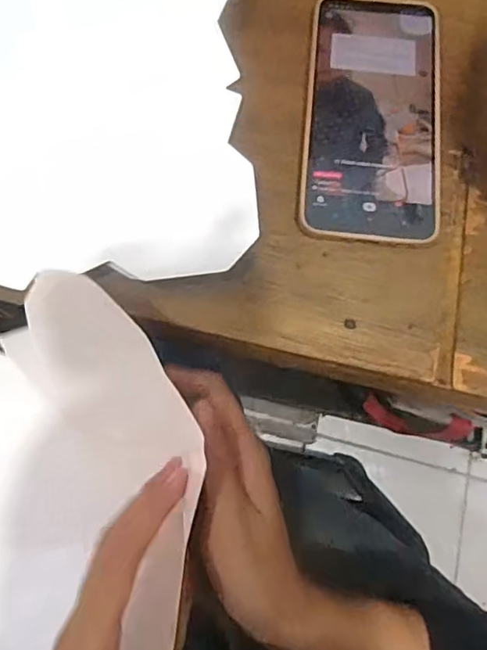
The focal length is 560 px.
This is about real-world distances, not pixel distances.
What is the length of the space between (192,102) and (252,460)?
8.49 inches

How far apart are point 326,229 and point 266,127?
74 millimetres

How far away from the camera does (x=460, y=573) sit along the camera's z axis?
103.1 centimetres

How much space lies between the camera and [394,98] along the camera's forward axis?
0.332 m

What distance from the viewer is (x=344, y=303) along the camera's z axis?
0.322m

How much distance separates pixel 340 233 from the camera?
12.69 inches

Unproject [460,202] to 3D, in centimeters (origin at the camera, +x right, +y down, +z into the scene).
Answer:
(13.0, -7.4, 33.3)

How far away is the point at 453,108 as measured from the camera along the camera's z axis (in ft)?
1.127

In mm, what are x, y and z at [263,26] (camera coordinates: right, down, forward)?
(13, -192, 340)

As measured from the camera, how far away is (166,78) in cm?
34.3

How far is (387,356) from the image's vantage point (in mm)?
317

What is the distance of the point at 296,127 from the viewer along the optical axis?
0.330m

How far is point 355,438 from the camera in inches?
42.44

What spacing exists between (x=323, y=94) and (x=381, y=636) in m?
0.298

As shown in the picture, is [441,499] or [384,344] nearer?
[384,344]

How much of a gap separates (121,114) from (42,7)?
0.084 m

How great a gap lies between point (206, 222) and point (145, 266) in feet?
0.145

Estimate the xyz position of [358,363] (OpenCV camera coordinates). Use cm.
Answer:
(6.3, 1.9, 31.7)

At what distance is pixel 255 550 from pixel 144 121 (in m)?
0.254
